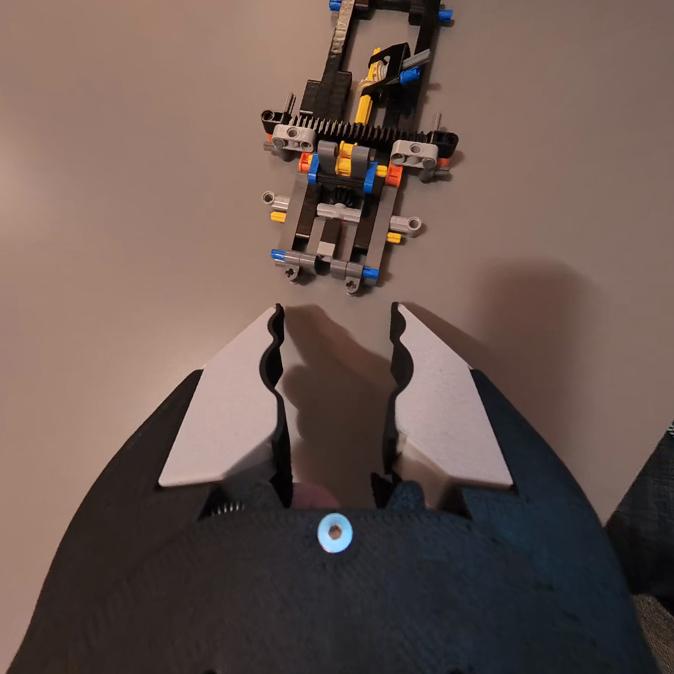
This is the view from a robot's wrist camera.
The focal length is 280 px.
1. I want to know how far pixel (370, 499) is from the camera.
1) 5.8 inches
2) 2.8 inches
1
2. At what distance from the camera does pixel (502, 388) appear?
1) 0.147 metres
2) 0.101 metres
1
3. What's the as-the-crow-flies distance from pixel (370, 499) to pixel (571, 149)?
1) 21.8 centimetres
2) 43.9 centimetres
1
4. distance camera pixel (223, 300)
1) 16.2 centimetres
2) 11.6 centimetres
1
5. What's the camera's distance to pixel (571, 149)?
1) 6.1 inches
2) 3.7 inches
1
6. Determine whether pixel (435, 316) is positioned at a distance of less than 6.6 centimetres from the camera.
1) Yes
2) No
2
